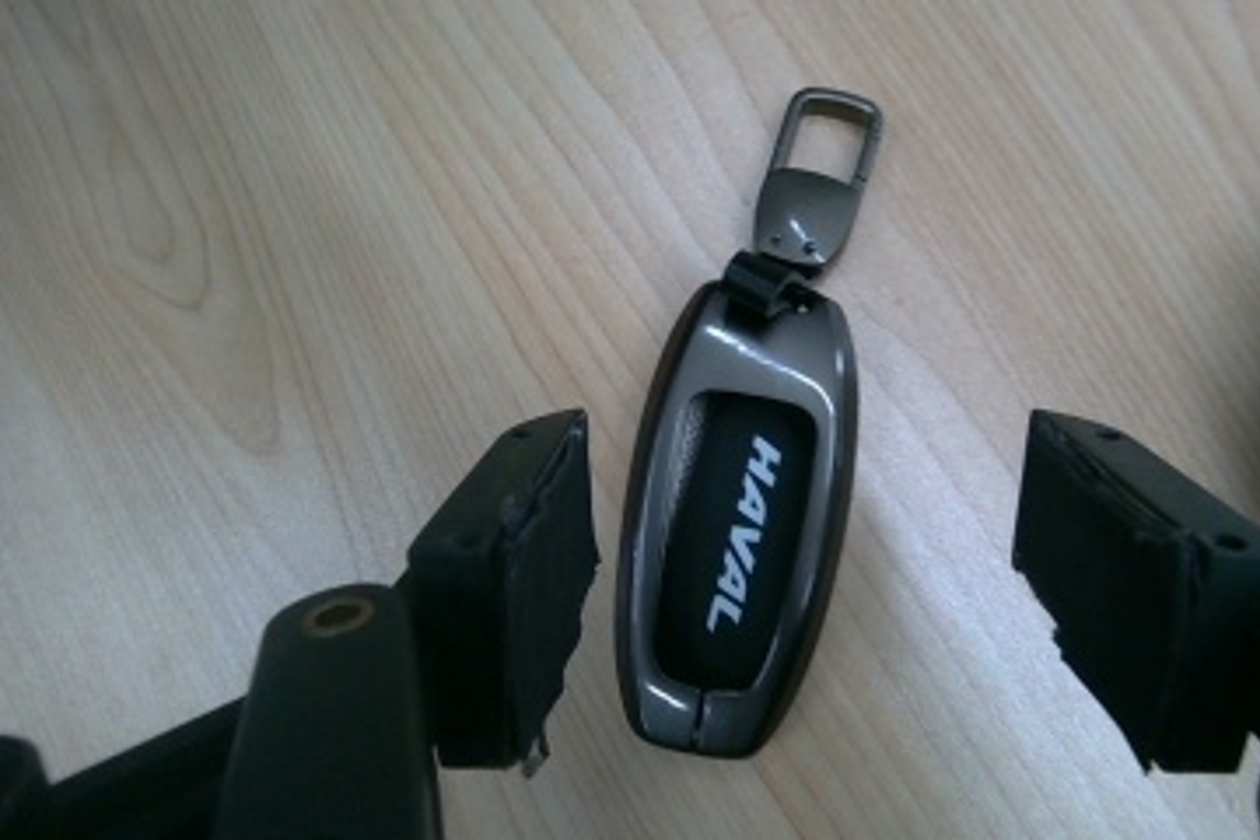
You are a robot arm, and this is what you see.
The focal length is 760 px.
A gripper closing on the glossy black car key needs an opening of about 1.5 inches.
The true length of the glossy black car key, not its pixel size, is 5.4 inches.
The distance between the lens and the glossy black car key is 5.5 inches.
